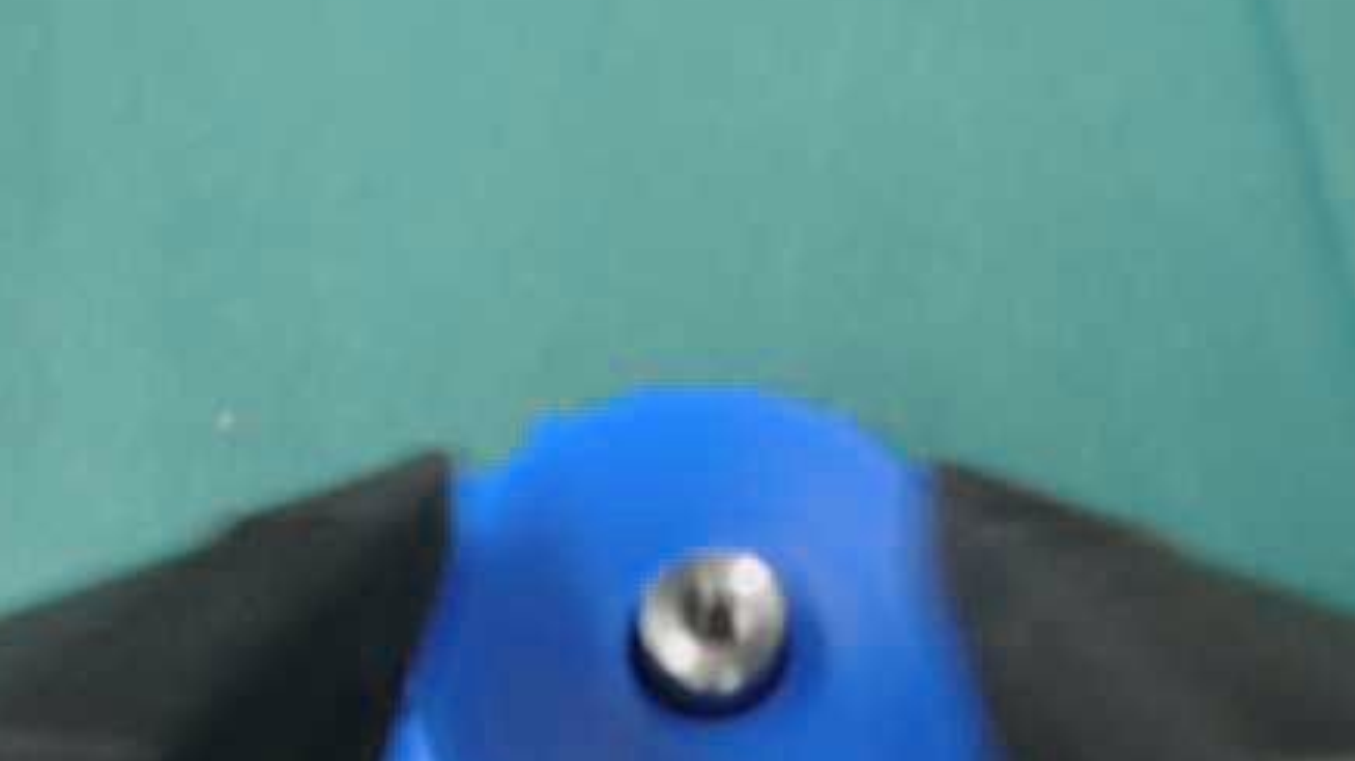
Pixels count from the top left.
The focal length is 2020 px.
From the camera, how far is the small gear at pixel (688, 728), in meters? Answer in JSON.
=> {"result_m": 0.165}
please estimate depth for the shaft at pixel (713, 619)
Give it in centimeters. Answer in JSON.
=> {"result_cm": 16.6}
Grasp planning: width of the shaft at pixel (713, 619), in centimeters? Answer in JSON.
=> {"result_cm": 1.3}
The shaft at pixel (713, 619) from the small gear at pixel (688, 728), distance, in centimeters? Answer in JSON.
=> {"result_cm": 0.9}
